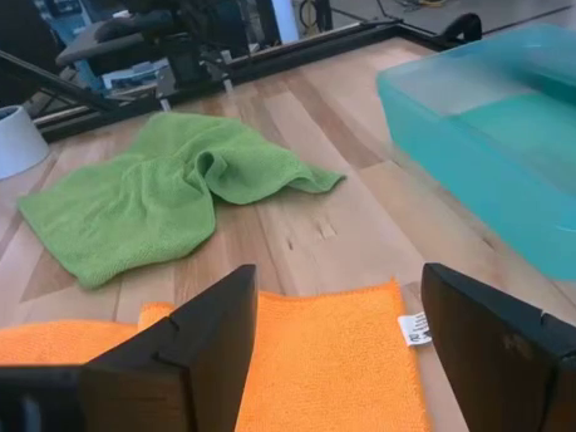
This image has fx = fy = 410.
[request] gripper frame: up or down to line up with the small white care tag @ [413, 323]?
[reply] To aim directly at the small white care tag @ [413, 323], the end effector must shift, in its own frame, down.
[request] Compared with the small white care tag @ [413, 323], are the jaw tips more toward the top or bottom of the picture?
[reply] The jaw tips are closer to the top edge than the small white care tag @ [413, 323].
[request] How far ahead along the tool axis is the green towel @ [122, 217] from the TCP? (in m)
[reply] The forward distance from the fingertips along the tool axis to the green towel @ [122, 217] is 0.28 meters.
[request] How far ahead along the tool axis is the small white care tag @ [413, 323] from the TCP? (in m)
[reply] The forward distance from the fingertips along the tool axis to the small white care tag @ [413, 323] is 0.10 meters.
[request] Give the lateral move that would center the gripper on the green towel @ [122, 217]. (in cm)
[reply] To line the gripper up with the green towel @ [122, 217], it needs to move 19 centimeters to the left.
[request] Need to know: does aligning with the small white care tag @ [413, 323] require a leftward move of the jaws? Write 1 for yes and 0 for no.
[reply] 0
